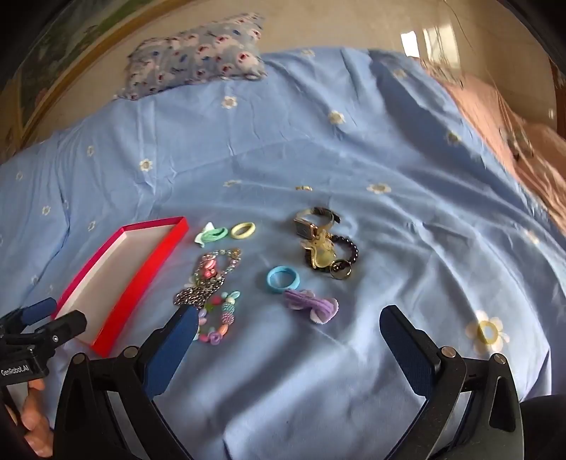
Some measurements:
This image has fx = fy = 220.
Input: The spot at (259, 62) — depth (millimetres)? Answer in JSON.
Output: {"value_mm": 522}
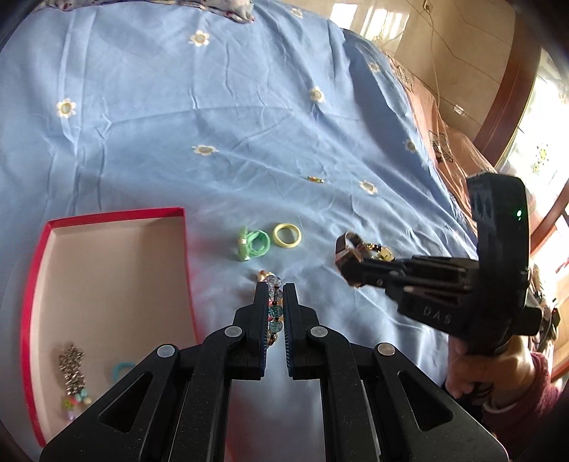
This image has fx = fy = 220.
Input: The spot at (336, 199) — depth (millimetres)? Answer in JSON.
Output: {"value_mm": 355}
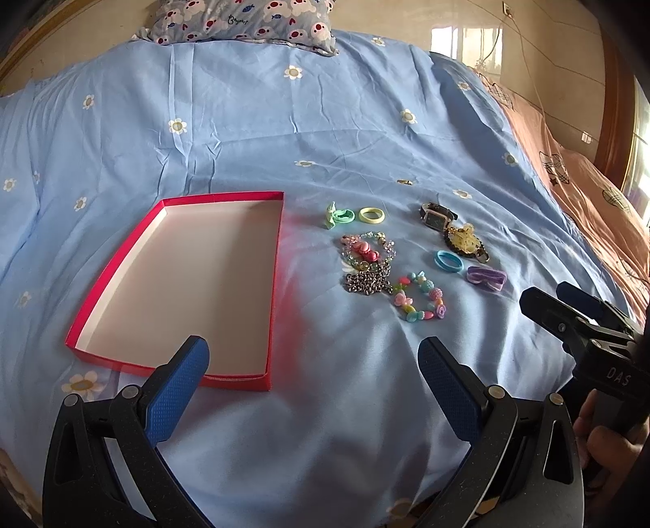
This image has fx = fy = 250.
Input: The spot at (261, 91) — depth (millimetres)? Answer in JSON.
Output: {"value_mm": 510}
